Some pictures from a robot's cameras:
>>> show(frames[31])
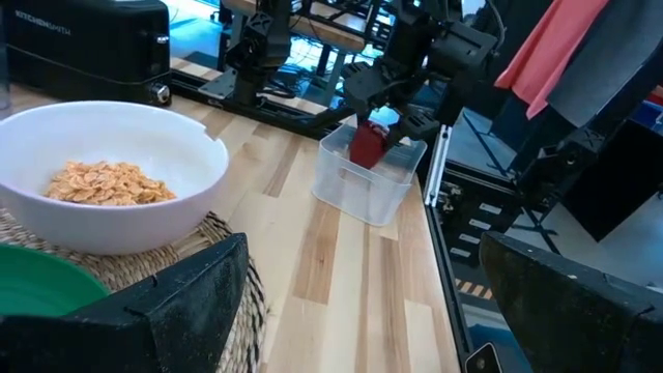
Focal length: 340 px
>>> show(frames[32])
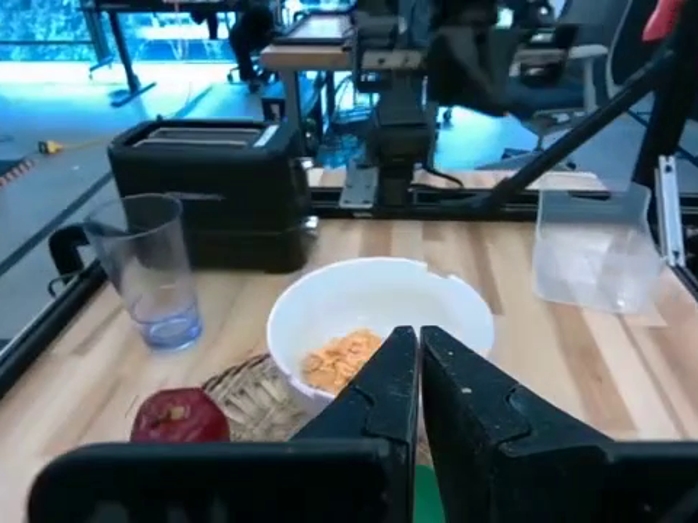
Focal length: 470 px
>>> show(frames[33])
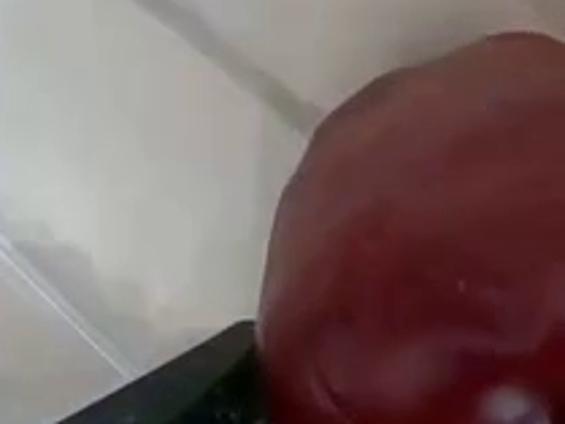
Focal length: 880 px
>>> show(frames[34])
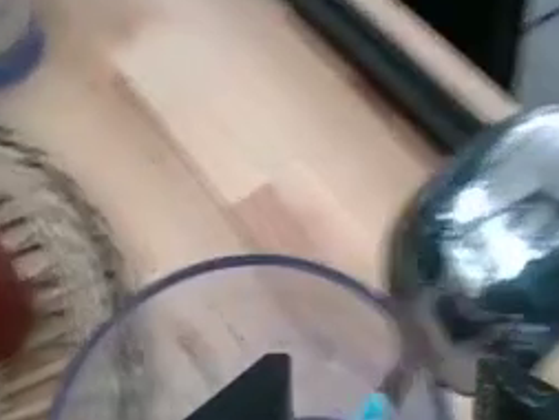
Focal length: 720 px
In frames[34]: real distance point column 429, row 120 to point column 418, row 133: 0.4 in.
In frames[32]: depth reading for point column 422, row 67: 15.2 in.
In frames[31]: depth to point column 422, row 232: 20.2 in.
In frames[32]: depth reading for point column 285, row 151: 21.9 in.
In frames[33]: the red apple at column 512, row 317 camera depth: 3.0 in.
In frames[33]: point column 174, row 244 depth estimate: 6.4 in.
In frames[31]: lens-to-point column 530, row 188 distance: 27.1 in.
